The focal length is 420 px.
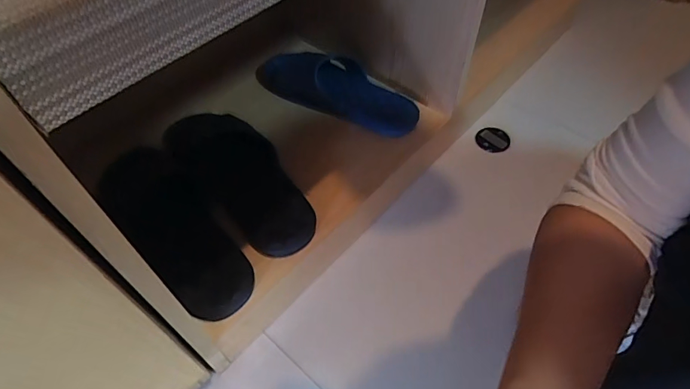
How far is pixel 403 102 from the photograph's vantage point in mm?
657

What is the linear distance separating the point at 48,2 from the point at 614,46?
4.035 ft

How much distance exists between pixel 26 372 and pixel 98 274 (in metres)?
0.077

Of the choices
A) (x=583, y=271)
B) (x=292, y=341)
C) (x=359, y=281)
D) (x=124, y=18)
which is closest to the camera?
(x=124, y=18)

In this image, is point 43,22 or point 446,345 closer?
point 43,22

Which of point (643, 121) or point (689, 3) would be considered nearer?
point (643, 121)

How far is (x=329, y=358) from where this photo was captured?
1.763ft

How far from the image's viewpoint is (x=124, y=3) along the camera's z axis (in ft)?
0.655

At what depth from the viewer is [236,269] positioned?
508mm

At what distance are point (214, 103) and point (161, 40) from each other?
0.446 metres

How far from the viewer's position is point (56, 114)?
0.672 ft

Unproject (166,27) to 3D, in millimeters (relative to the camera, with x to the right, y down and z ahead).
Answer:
(-94, -87, 222)

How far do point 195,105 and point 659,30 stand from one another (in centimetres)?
115.8

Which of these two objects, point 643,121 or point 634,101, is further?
point 634,101

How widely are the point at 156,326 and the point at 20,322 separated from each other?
0.116 m

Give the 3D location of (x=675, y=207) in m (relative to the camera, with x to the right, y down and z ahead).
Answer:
(0.205, 0.008, 0.263)

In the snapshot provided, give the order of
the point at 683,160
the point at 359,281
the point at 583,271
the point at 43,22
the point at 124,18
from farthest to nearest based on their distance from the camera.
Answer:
the point at 359,281 > the point at 583,271 > the point at 683,160 > the point at 124,18 > the point at 43,22

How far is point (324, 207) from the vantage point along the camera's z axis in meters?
0.571

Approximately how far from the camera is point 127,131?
22.47 inches

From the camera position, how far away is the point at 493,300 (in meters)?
0.588

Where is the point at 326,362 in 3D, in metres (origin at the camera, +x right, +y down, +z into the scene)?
(-0.023, 0.212, 0.534)

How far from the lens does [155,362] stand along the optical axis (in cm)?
37.6

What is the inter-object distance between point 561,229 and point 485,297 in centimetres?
32.0
